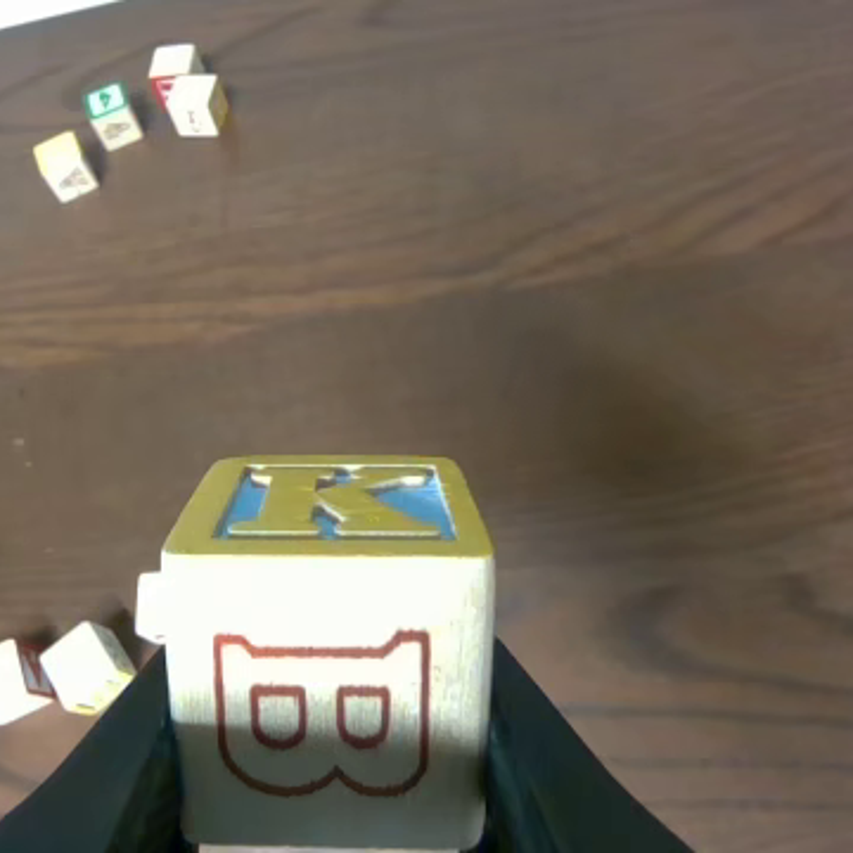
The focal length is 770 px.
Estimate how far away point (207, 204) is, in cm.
52.0
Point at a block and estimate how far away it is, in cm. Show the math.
Location: (330, 560)
Edge pixels: (167, 653), (491, 653)
Size in the image = 491 - 167 = 324 px
Physical size: about 3.1 cm
Distance from the camera = focal length * physical size / size in the image = 770 * 3.1 / 324 = 7.4 cm
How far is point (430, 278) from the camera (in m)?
0.460
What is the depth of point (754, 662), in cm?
34.1
